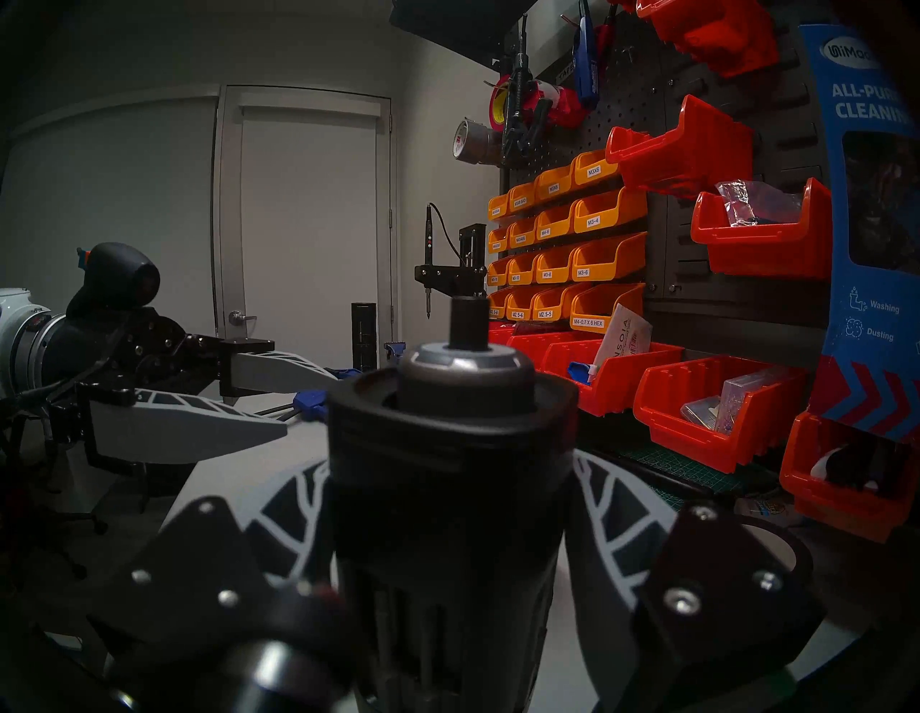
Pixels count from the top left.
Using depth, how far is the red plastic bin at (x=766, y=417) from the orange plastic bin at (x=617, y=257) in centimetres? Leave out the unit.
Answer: 29.0
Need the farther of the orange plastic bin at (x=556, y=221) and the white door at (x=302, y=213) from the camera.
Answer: white door
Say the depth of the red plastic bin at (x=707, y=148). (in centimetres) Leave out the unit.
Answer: 29.8
